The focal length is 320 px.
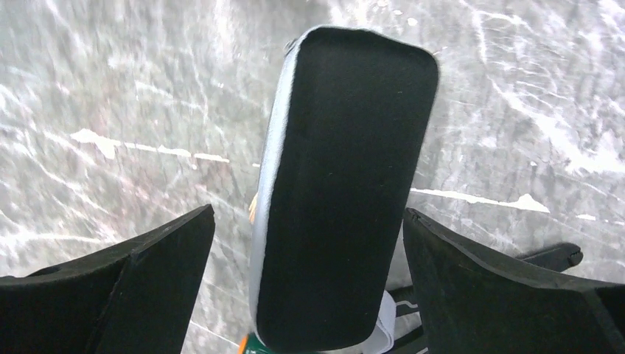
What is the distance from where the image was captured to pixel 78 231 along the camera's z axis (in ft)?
0.800

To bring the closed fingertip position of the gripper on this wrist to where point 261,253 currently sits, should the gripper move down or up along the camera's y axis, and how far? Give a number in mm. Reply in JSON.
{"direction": "down", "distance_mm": 20}

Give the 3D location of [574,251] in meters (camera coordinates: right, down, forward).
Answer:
(0.166, 0.049, 0.205)

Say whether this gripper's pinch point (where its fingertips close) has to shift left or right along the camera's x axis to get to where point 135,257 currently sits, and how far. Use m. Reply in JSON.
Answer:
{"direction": "left", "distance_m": 0.046}

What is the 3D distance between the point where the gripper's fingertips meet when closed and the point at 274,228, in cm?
1.7

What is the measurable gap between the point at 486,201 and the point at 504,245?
0.114 ft

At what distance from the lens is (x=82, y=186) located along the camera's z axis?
23.4 cm

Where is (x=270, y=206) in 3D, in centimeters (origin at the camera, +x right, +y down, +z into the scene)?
(-2.3, 1.5, 15.0)

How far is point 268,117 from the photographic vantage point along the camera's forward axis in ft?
0.685

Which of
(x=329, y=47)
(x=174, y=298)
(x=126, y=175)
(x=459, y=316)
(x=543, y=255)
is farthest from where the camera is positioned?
(x=126, y=175)

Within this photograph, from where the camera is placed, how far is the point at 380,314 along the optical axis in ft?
0.633

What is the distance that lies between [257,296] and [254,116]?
0.364 feet

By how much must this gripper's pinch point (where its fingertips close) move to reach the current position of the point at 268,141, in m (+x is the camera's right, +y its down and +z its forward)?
(-0.018, -0.035, 0.003)

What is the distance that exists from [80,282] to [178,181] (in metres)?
0.166

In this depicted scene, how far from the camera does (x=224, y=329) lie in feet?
0.829

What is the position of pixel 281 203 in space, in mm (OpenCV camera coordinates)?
(-17, 13, 149)

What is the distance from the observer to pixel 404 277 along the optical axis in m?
0.227

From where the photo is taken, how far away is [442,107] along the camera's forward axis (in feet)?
0.647

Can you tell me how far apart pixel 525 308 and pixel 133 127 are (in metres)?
0.238

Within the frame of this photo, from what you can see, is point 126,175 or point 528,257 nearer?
point 528,257

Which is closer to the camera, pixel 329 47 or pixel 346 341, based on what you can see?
pixel 329 47

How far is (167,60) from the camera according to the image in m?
0.206

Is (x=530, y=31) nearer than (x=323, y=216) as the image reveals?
No

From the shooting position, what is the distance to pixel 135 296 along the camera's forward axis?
8.8 centimetres

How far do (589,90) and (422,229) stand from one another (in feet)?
0.515

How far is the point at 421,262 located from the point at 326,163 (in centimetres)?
5.9

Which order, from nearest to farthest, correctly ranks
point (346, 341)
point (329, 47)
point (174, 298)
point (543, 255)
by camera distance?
point (174, 298) < point (329, 47) < point (346, 341) < point (543, 255)
